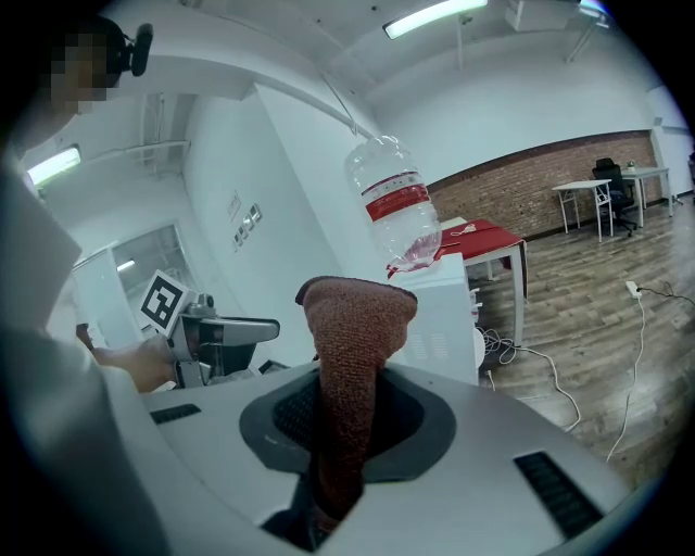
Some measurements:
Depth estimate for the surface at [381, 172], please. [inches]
~16.3 inches
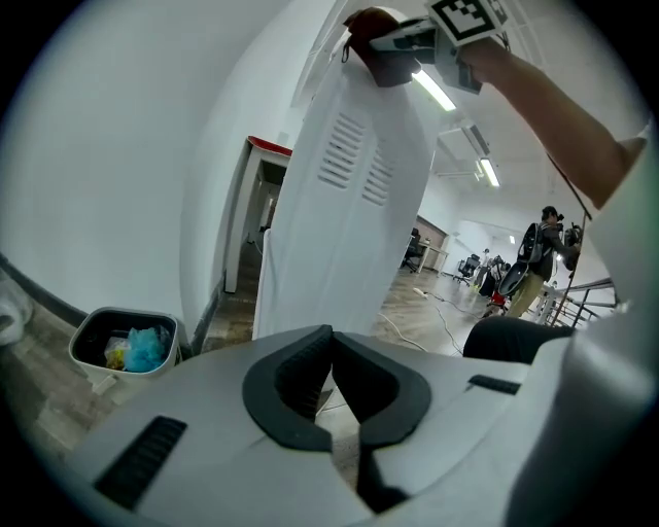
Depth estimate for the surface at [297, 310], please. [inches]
~10.6 inches
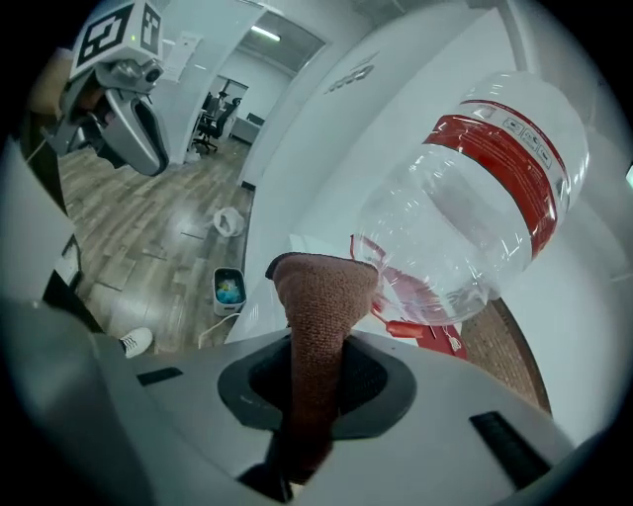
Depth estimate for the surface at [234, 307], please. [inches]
~28.5 inches
